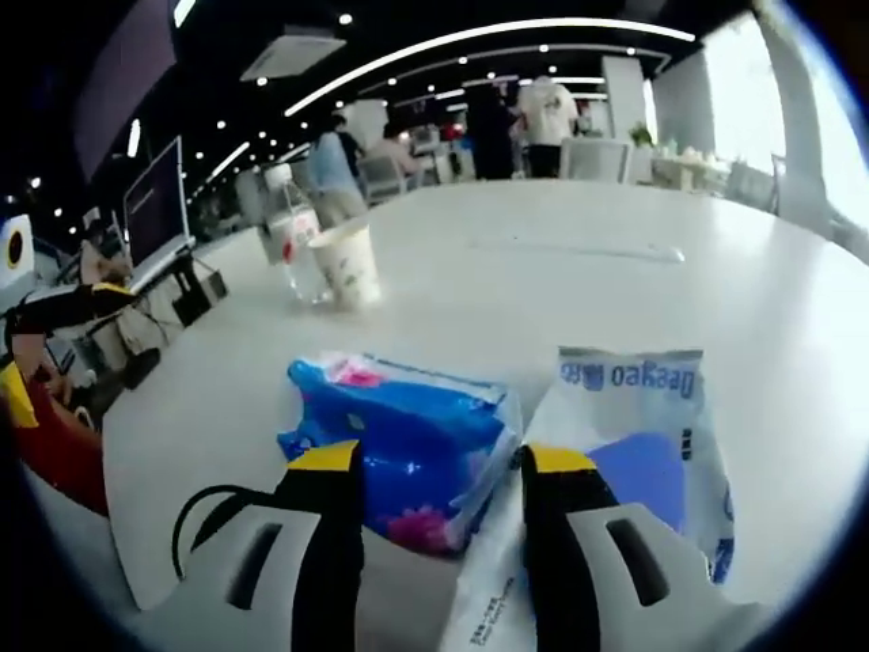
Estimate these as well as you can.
Planning a pinch grasp on the paper cup near (342,250): how wide is it?
approximately 5cm
the paper cup near (342,250) or the bag near (439,433) nearer to camera
the bag
